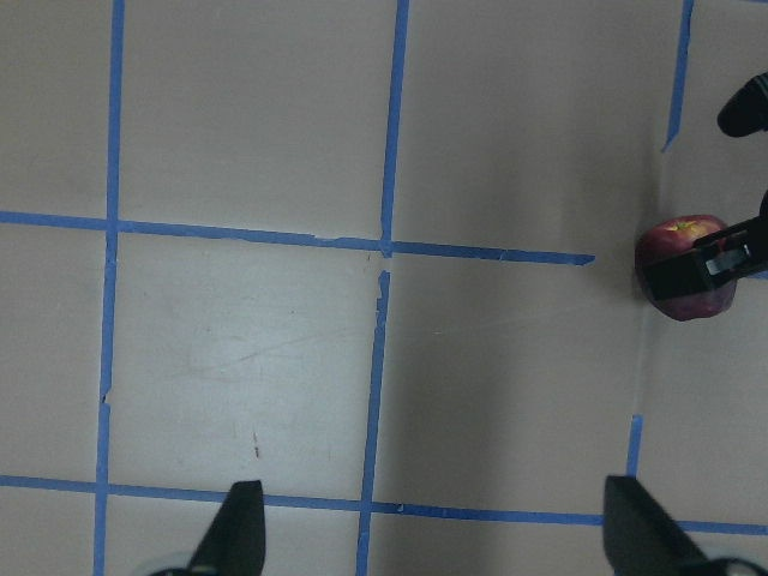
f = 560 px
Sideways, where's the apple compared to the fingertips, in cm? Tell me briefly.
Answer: Roughly 21.0 centimeters right for the apple.
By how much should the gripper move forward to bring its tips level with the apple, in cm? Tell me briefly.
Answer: Around 28.7 centimeters forward.
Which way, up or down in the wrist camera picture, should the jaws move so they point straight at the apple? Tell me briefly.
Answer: Move the hand up.
